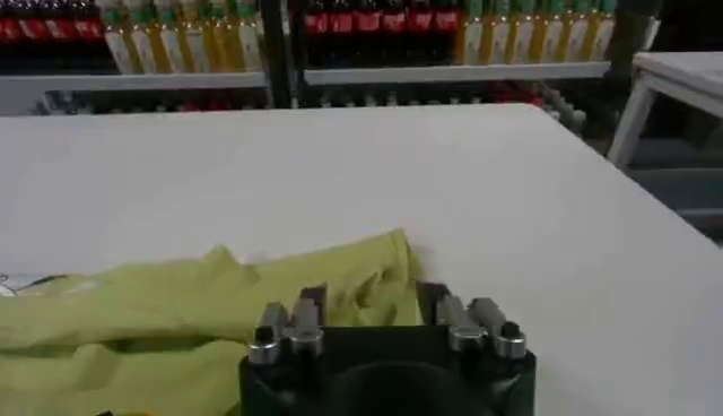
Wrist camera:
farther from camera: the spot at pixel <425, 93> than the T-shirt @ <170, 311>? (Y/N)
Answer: Y
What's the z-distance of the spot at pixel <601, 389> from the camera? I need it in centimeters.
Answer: The spot at pixel <601, 389> sits about 22.2 centimeters away.
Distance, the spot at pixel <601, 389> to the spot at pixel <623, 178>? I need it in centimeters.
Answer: Approximately 29.8 centimeters.
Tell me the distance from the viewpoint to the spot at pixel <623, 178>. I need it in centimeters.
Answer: It's 42.8 centimeters away.
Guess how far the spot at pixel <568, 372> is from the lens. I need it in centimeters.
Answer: 23.1 centimeters.
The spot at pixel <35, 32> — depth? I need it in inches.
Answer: The camera is 39.5 inches from the spot at pixel <35, 32>.
